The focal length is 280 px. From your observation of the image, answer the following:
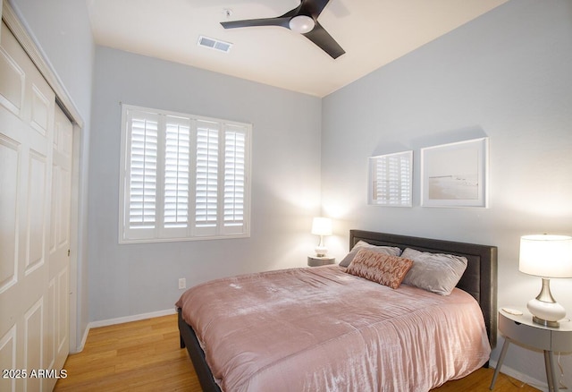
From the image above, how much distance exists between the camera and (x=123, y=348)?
8.72 ft

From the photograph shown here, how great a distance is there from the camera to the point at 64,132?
225cm

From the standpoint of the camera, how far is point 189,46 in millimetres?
3164

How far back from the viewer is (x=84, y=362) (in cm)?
241

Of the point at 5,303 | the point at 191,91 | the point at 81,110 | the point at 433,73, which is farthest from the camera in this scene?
the point at 191,91

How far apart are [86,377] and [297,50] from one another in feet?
12.3

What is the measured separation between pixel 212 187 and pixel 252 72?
1676 mm

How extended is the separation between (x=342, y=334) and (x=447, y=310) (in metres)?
1.01

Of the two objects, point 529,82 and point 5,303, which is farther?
point 529,82

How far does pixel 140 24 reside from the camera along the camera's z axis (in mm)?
2779

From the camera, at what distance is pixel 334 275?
293 centimetres

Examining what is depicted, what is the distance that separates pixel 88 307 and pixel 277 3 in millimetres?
3671

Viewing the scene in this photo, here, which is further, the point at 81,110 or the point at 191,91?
the point at 191,91

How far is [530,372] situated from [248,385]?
2.37 meters

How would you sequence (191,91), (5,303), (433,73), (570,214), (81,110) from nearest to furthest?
(5,303) → (570,214) → (81,110) → (433,73) → (191,91)

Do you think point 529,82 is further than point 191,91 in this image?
No

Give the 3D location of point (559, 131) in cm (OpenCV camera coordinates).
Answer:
(210, -50, 212)

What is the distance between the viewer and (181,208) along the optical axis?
3537mm

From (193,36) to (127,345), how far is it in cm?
324

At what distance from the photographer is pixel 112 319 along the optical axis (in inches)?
126

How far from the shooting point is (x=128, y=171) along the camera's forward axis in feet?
10.7

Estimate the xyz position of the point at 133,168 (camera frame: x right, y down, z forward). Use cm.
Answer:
(-181, -32, 328)

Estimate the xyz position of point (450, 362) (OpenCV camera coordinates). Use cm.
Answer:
(117, 118, 195)
